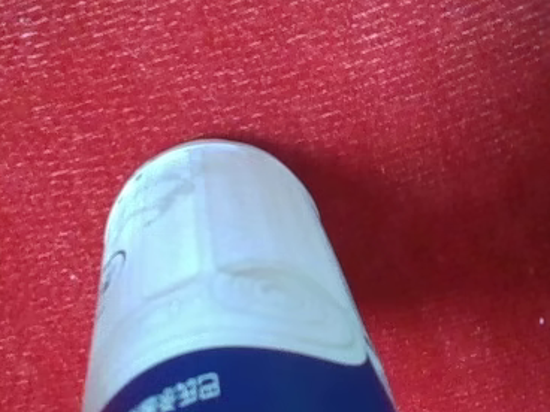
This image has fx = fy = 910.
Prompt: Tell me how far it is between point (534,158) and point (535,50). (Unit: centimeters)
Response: ~2.7 cm

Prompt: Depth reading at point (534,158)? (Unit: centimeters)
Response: ~23.1 cm

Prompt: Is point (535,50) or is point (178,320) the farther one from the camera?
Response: Point (535,50)

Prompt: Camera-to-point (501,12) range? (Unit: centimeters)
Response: ~21.7 cm

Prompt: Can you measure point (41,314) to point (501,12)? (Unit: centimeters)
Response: ~13.4 cm

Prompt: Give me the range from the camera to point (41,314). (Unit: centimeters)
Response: ~22.9 cm

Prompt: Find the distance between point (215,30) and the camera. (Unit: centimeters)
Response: ~21.1 cm

